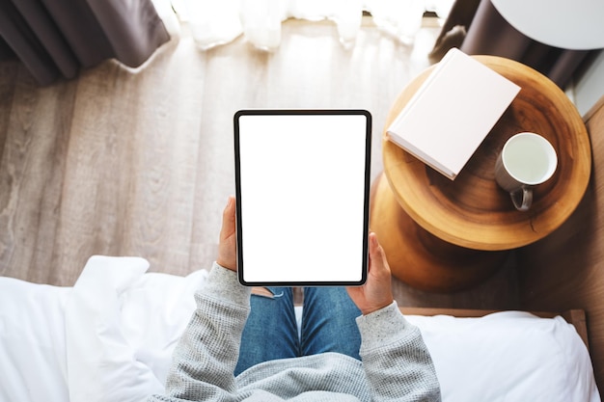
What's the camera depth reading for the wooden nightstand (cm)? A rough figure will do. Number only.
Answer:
116
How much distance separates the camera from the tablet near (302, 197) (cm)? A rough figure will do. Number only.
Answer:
102
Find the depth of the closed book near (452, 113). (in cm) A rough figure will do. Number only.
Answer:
116
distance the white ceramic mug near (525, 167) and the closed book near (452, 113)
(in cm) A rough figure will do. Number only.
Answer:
15
